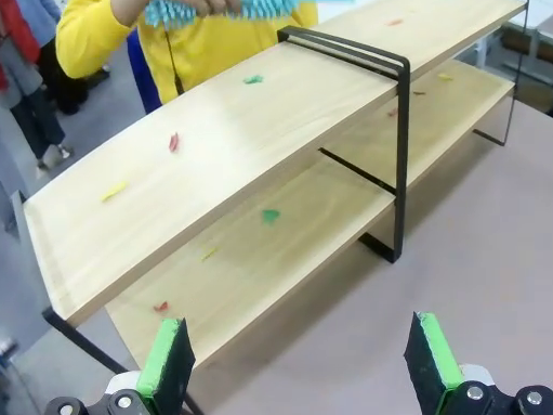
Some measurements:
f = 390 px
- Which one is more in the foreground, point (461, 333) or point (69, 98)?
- Point (461, 333).
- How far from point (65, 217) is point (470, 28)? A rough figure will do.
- Approximately 0.56 meters.
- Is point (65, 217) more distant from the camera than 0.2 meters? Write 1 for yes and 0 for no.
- 1
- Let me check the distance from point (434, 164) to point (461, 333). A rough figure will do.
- Approximately 0.26 meters.
